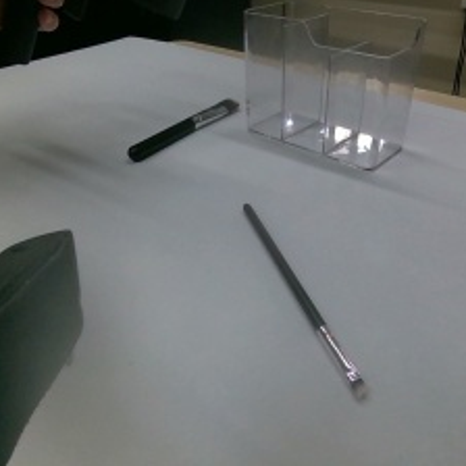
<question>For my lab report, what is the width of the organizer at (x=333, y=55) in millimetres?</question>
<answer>130 millimetres</answer>
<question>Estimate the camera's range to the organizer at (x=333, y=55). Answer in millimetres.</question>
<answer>313 millimetres</answer>
